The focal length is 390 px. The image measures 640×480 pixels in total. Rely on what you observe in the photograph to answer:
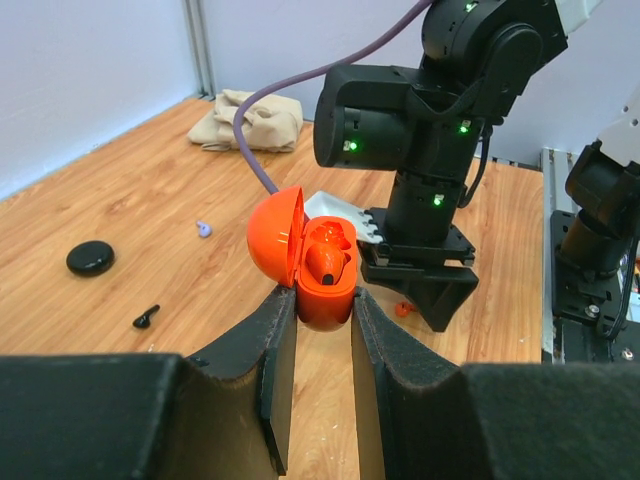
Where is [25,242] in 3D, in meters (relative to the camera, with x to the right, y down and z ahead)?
(-0.373, -0.001, 0.479)

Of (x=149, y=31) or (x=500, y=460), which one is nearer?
(x=500, y=460)

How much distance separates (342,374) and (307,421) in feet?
0.176

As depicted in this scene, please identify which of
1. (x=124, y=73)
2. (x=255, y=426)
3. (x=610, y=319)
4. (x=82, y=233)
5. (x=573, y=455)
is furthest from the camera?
(x=124, y=73)

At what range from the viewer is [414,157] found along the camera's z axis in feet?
0.970

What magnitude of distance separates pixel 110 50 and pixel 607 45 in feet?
2.635

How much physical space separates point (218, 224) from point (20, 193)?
0.305 metres

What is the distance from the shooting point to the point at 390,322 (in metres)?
0.104

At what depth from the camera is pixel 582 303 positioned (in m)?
0.424

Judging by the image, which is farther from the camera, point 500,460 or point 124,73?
point 124,73

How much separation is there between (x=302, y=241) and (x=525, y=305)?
37.5 centimetres

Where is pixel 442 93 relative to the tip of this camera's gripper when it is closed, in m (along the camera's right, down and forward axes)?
(0.078, -0.118, 0.109)

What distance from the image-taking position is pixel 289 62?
2.632ft

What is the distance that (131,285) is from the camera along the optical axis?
433mm

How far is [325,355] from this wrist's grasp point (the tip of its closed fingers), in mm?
242

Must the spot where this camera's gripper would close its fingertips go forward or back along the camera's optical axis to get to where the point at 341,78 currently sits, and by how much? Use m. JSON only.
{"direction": "forward", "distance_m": 0.103}

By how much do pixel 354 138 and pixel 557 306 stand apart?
314 millimetres

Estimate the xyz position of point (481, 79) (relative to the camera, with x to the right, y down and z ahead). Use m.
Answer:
(0.097, -0.103, 0.243)

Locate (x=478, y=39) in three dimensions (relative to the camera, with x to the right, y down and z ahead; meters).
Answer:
(0.093, -0.124, 0.235)

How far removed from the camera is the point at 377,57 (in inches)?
28.66

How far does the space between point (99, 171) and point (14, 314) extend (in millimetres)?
280

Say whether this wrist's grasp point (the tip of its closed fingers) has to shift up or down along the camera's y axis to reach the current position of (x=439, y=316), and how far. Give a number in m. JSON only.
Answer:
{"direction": "down", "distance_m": 0.050}

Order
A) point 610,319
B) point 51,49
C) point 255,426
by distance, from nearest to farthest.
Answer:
point 255,426 < point 610,319 < point 51,49

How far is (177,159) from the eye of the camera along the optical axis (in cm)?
64.0

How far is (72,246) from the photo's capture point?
47.7 centimetres

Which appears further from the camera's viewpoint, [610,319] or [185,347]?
[610,319]

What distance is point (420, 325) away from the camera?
404 millimetres
